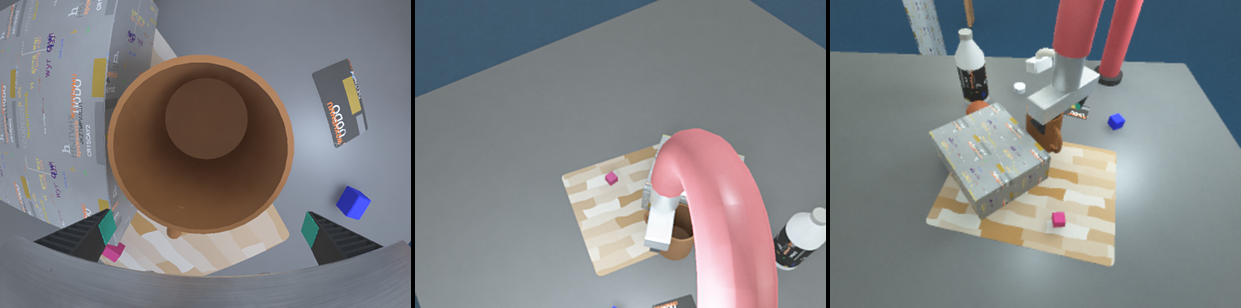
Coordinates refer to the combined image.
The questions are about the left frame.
In the camera picture, the vertical way to aim at the mug is up.
You point straight at the card after moving 13.9 centimeters to the right and 6.9 centimeters up.
Getting the TCP in line with the cube at (113, 251) takes 12.4 centimeters to the left and 12.0 centimeters down.
